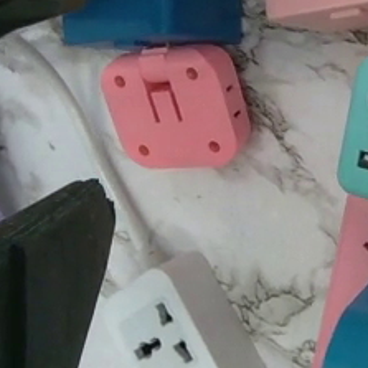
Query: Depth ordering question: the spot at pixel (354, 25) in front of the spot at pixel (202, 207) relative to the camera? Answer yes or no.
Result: yes
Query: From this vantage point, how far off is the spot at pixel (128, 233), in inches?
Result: 14.3 in
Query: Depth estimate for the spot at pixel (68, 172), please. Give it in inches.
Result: 15.1 in
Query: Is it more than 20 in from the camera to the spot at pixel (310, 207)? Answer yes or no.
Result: no
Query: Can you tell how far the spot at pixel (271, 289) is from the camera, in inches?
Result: 12.4 in
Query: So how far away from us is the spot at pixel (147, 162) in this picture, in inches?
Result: 12.8 in
